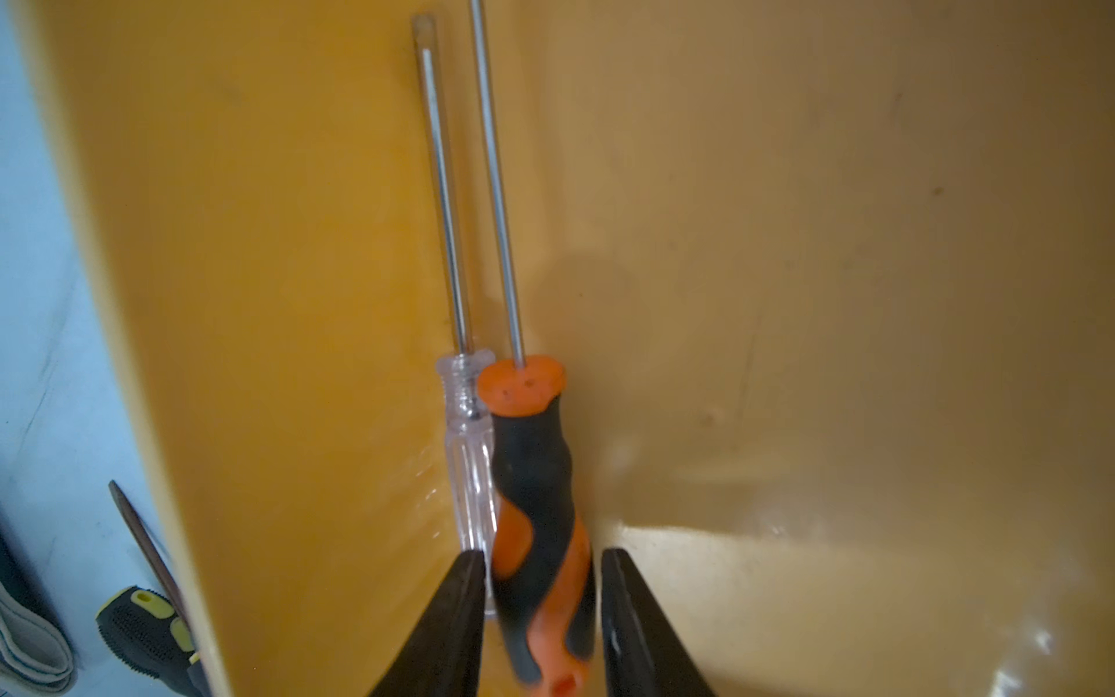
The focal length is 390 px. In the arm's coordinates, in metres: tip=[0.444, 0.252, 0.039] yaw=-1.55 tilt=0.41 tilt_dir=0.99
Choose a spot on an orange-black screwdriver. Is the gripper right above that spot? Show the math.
Orange-black screwdriver: pixel (535, 482)
Going straight down, the gripper lands at: (546, 571)
Error right in the picture ≈ 0.000 m
Error up in the picture ≈ 0.026 m
Picture right, in the arm's axes = (cos(yaw), sin(yaw)) = (cos(-1.55), sin(-1.55)) = (0.021, -1.000)
Picture up, in the arm's axes = (-sin(yaw), cos(yaw)) = (1.000, 0.021)
Move = error right · picture right + error up · picture up = 0.000 · (0.021, -1.000) + 0.026 · (1.000, 0.021) = (0.026, 0.001) m
New position = tip + move = (0.444, 0.252) + (0.026, 0.001) = (0.470, 0.253) m
Length of the move = √(0.026² + 0.001²) = 0.026 m
Lined up (within 0.02 m)? 0.026 ≥ 0.02, so no
